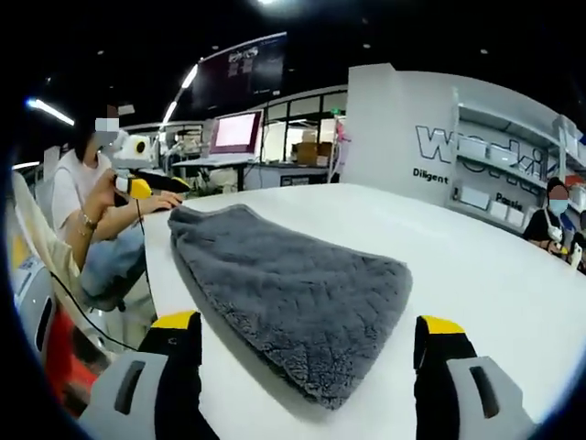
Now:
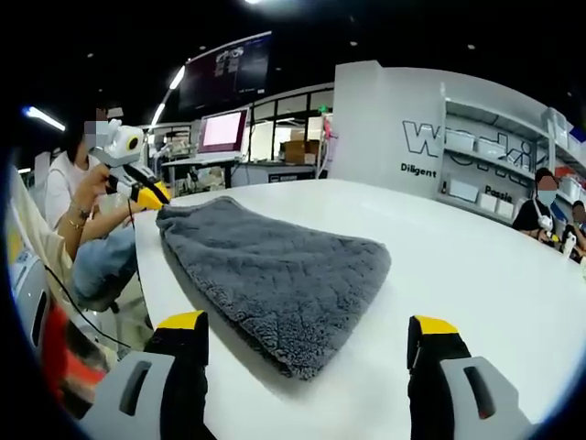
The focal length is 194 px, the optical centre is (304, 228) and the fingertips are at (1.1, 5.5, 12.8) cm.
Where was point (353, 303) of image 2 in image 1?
[380, 332]
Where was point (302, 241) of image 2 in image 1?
[323, 258]
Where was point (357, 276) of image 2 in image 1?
[382, 301]
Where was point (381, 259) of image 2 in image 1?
[404, 281]
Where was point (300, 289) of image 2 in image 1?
[326, 316]
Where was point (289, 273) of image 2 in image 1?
[313, 297]
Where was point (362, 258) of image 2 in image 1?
[385, 279]
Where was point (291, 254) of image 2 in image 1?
[312, 273]
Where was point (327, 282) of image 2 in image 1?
[352, 308]
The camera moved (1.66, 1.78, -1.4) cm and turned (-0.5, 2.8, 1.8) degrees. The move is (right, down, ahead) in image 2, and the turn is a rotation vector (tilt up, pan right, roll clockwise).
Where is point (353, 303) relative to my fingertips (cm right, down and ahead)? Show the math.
In image 1: (380, 332)
Lens distortion: too large to triangulate
Depth ≈ 13.0 cm
Right of the camera ≈ 3.5 cm
Down from the camera ≈ 5.4 cm
Offset = (right, down, depth) − fingertips = (3.5, 5.4, 13.0) − (1.1, 5.5, 12.8) = (2.4, -0.1, 0.2) cm
Between the fingers? maybe
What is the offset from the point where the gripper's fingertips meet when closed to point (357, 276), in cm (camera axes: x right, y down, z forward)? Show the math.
In image 1: (382, 301)
Lens distortion: too large to triangulate
Depth ≈ 16.0 cm
Right of the camera ≈ 4.6 cm
Down from the camera ≈ 4.1 cm
Offset = (right, down, depth) − fingertips = (4.6, 4.1, 16.0) − (1.1, 5.5, 12.8) = (3.5, -1.4, 3.2) cm
Between the fingers? no
